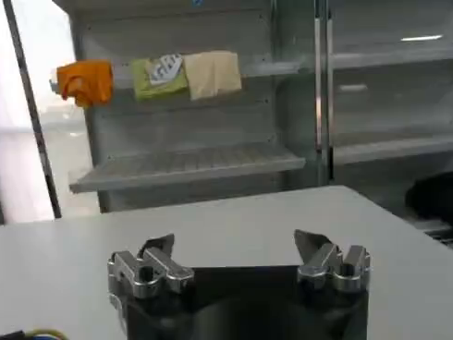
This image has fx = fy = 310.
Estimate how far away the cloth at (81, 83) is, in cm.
106.2
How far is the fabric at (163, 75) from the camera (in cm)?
111.0
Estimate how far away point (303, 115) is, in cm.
119.3
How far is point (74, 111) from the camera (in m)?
1.634
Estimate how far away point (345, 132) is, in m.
1.552
